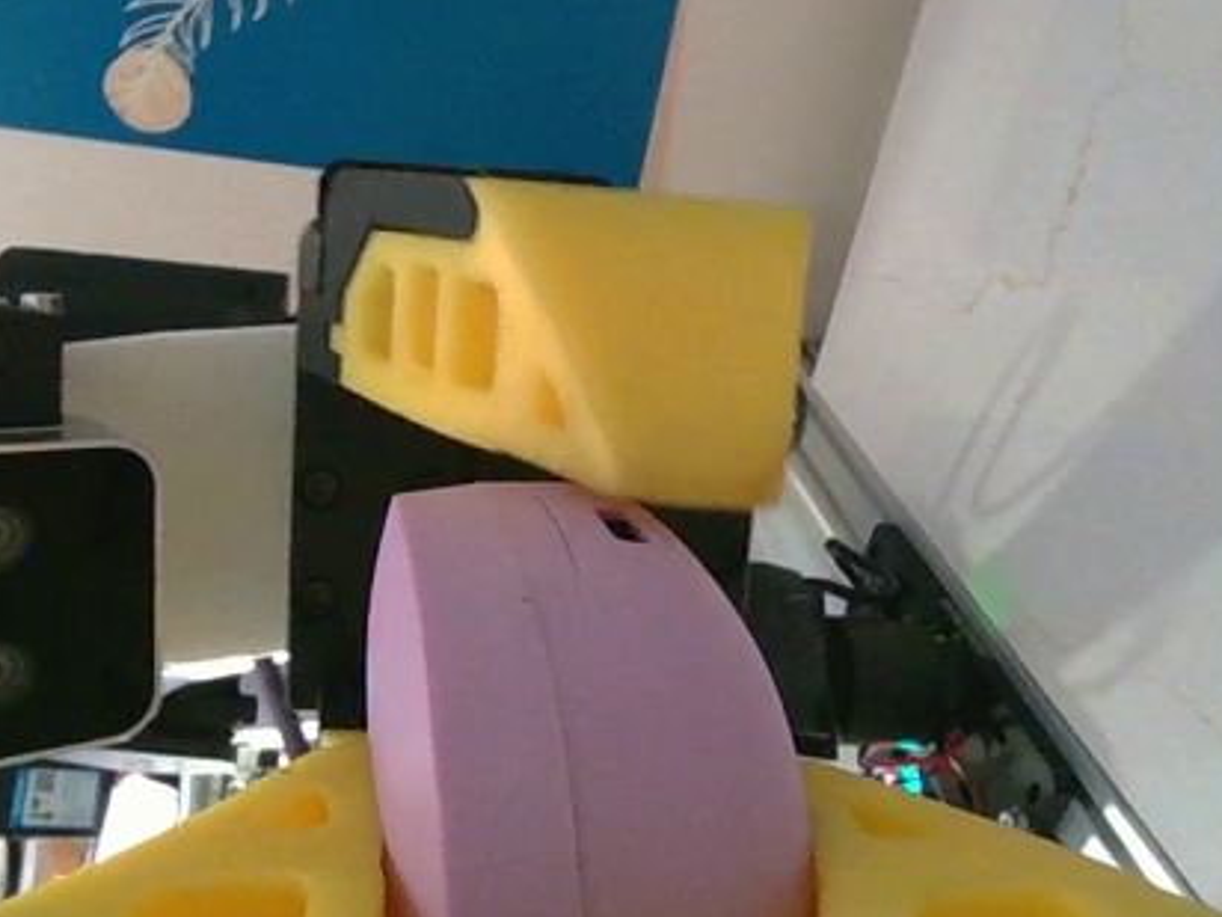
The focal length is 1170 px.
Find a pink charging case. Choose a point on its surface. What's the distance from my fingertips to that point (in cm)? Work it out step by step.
Where the fingertips would meet: at (604, 818), depth ≈ 9.4 cm
Pink charging case: at (588, 784), depth ≈ 7.2 cm
Forward = object depth - fingertip depth = 7.2 - 9.4 = -2.2 cm
Right of the fingertips ≈ -0.1 cm
Down from the fingertips ≈ -1.0 cm
Straight-line distance = sqrt(forward^2 + right^2 + down^2) = sqrt((-2.2)^2 + (-0.1)^2 + (-1.0)^2) = 2.4 cm
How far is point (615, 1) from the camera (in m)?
0.702
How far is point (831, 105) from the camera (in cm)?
75.5
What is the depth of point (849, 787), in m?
0.084
